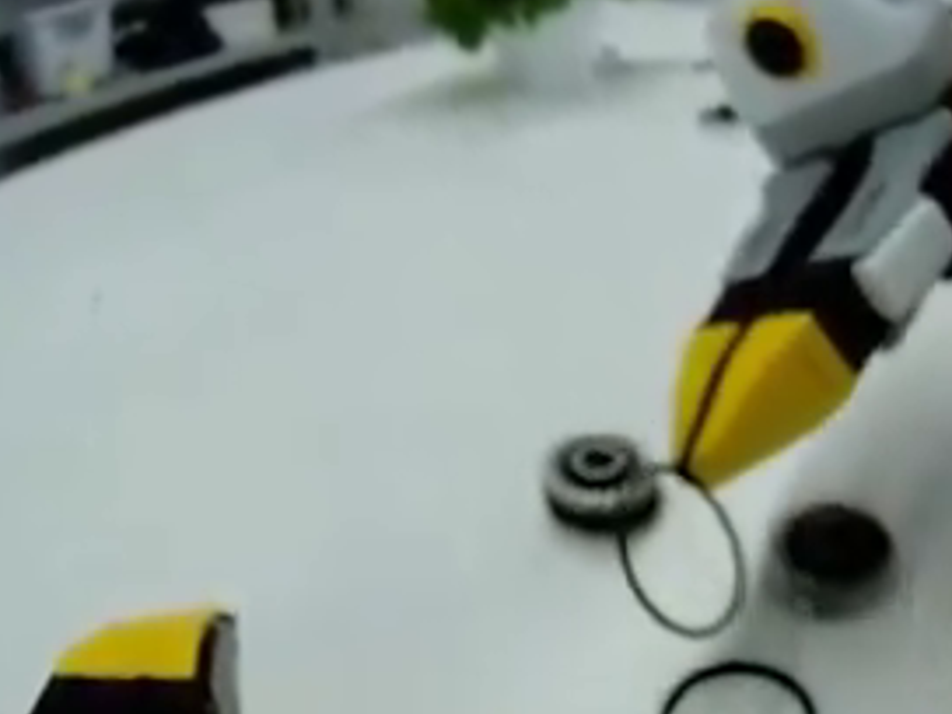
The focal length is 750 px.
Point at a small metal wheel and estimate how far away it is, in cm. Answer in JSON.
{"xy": [596, 481], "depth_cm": 25.6}
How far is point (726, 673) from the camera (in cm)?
19.8
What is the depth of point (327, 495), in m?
0.28
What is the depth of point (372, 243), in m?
0.52
